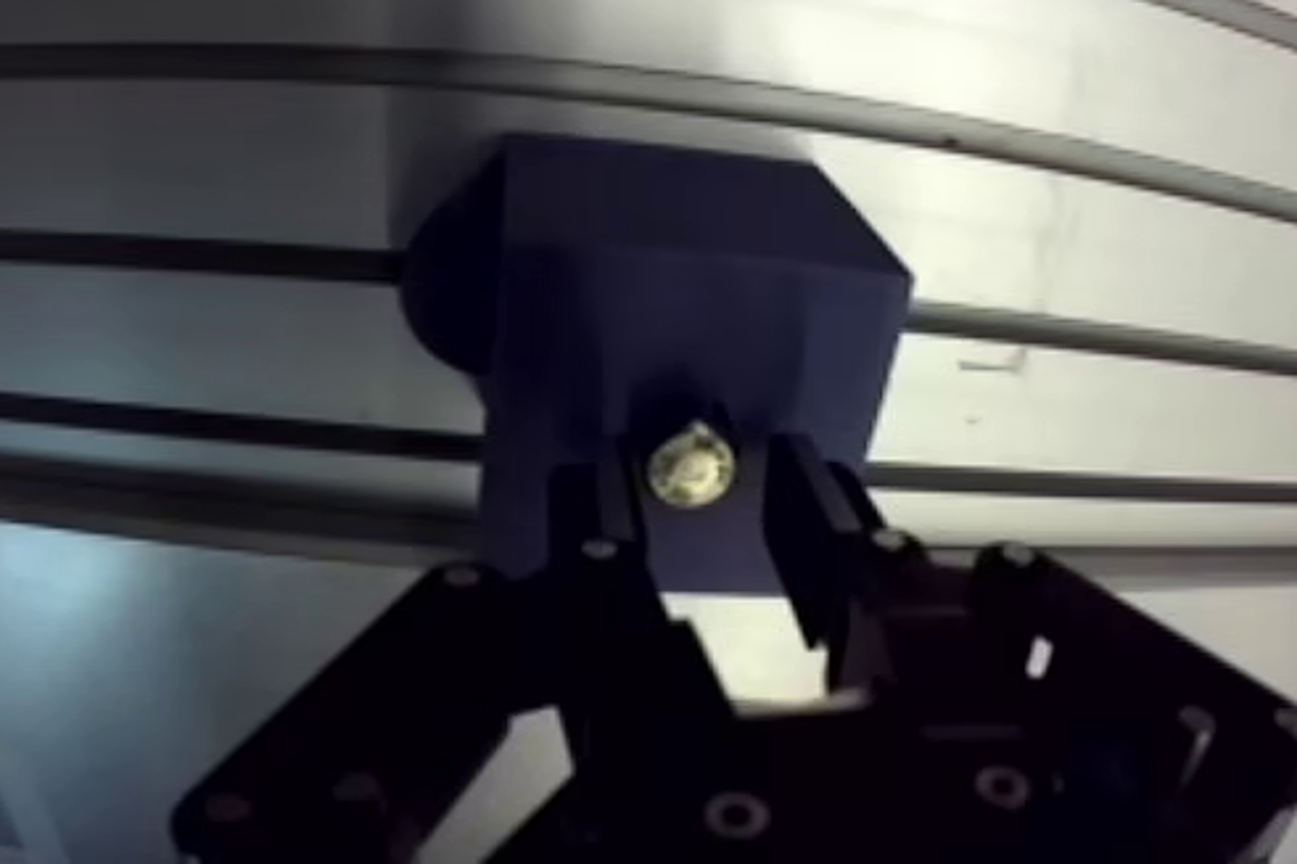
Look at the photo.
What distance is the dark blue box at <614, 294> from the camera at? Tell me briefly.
Roughly 17.0 centimeters.
